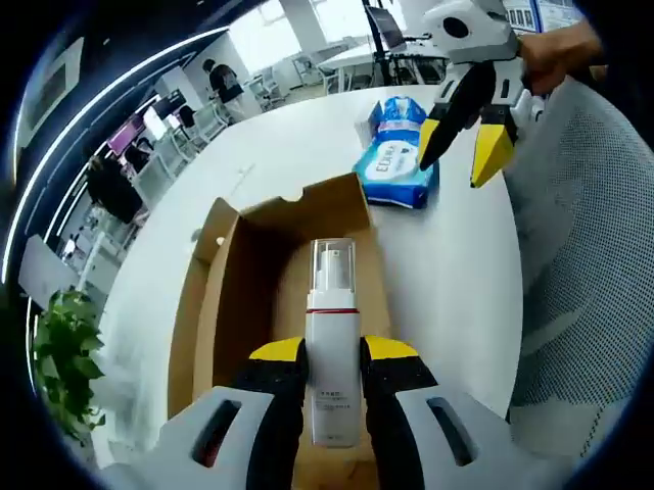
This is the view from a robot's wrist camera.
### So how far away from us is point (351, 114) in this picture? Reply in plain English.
From the lens, point (351, 114) is about 52.1cm away.

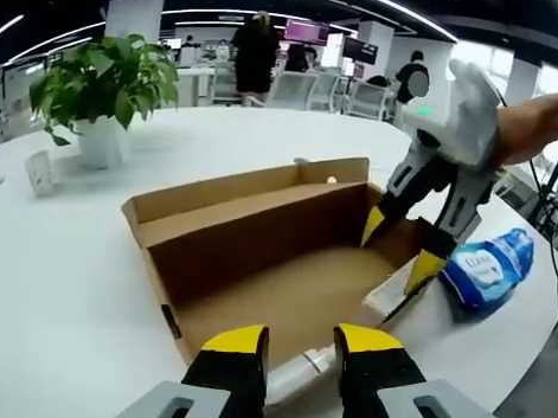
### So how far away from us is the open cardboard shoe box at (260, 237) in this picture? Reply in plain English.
From the lens, the open cardboard shoe box at (260, 237) is about 26.8cm away.

